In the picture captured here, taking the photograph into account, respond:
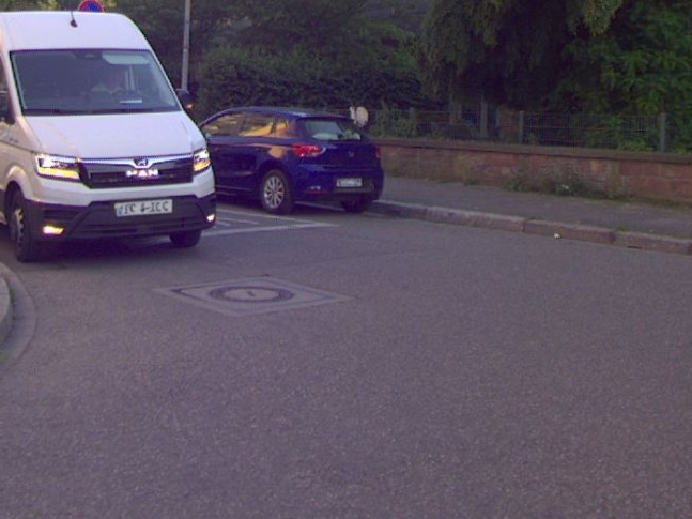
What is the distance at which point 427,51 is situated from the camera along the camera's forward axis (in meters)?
19.7

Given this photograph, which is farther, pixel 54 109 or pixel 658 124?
pixel 658 124

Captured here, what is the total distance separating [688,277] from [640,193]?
6.46 m

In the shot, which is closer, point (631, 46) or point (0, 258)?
point (0, 258)

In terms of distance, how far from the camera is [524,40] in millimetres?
19030

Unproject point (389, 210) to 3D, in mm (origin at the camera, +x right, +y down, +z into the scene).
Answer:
(596, -693, 15625)

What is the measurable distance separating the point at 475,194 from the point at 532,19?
13.8 ft

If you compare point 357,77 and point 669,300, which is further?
point 357,77

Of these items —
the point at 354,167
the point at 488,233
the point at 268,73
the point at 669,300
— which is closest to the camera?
the point at 669,300

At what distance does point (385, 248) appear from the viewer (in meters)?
11.0

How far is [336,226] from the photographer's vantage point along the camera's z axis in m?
12.9

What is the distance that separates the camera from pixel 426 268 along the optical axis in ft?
32.2

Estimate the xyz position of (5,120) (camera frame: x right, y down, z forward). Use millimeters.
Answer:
(-3484, -1340, 10484)

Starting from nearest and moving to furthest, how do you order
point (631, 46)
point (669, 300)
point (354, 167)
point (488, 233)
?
point (669, 300) < point (488, 233) < point (354, 167) < point (631, 46)

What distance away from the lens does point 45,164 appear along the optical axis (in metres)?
9.75

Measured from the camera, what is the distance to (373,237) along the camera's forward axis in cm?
1177

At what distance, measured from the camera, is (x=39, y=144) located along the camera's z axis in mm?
9759

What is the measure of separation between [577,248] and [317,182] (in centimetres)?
395

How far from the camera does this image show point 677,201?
51.0 ft

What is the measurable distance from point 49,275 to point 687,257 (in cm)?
619

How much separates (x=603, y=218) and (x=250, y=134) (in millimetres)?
4719

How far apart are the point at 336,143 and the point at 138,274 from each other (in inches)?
219

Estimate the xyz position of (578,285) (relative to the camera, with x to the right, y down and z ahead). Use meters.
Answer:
(1.83, 0.17, 9.17)
